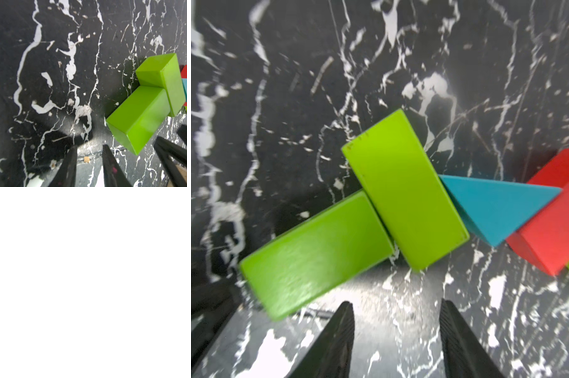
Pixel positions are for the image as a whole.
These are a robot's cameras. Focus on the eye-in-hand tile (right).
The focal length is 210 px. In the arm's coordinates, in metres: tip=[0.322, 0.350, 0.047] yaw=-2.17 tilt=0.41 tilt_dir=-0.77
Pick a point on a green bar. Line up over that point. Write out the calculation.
Green bar: pixel (318, 251)
Where the gripper would land: (404, 278)
Error right in the image ≈ -0.041 m
Error up in the image ≈ 0.026 m
Image right, in the arm's axes = (cos(yaw), sin(yaw)) = (cos(-2.17), sin(-2.17)) = (-0.564, -0.826)
Image up, in the arm's axes = (-sin(yaw), cos(yaw)) = (0.826, -0.564)
Move = error right × image right + error up × image up = -0.041 × (-0.564, -0.826) + 0.026 × (0.826, -0.564) = (0.045, 0.019) m
New position = tip + move = (0.322, 0.350) + (0.045, 0.019) = (0.367, 0.369) m
Distance to move = √(0.045² + 0.019²) = 0.049 m
Lined up already (within 0.02 m)? 0.049 ≥ 0.02, so no
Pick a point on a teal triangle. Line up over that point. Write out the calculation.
Teal triangle: pixel (494, 209)
Where the gripper would land: (404, 278)
Error right in the image ≈ 0.038 m
Error up in the image ≈ 0.043 m
Image right, in the arm's axes = (cos(yaw), sin(yaw)) = (cos(-2.17), sin(-2.17)) = (-0.564, -0.826)
Image up, in the arm's axes = (-sin(yaw), cos(yaw)) = (0.826, -0.564)
Move = error right × image right + error up × image up = 0.038 × (-0.564, -0.826) + 0.043 × (0.826, -0.564) = (0.014, -0.056) m
New position = tip + move = (0.322, 0.350) + (0.014, -0.056) = (0.336, 0.294) m
Distance to move = √(0.014² + (-0.056)²) = 0.058 m
Lined up already (within 0.02 m)? 0.058 ≥ 0.02, so no
